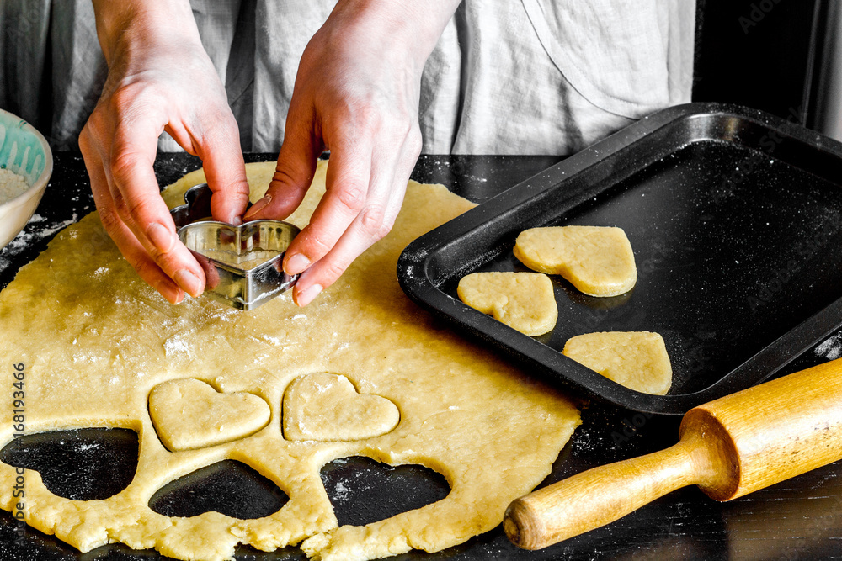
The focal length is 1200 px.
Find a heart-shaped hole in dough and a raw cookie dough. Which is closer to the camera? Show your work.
Heart-shaped hole in dough: at (220, 494), depth ≈ 51.2 cm
Raw cookie dough: at (581, 256), depth ≈ 62.8 cm
Compare the depths: 51.2 < 62.8
Closer to the camera: heart-shaped hole in dough
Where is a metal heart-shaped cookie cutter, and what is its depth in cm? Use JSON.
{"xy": [236, 252], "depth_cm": 57.2}
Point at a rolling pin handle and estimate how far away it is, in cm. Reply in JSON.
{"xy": [597, 496], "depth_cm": 46.1}
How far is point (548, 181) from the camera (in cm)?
66.3
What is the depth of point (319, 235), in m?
0.530
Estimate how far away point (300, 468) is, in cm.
51.5
